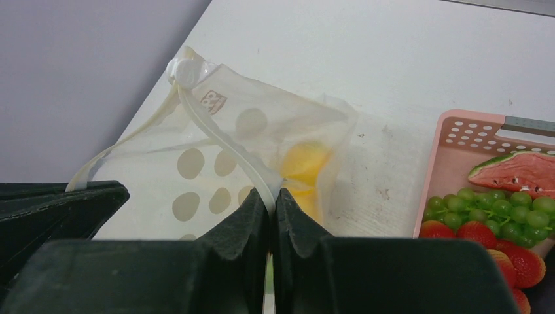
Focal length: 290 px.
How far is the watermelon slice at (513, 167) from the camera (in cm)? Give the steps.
Real size: about 4.5 cm
Edges: (511, 190), (515, 152)
Size in pixels = sqrt((515 - 511)^2 + (190 - 152)^2) = 38 px
Distance = focal length * real size / size in pixels = 290 * 4.5 / 38 = 34.3 cm
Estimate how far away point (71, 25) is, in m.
0.476
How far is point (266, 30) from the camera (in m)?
0.581
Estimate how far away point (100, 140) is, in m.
0.600
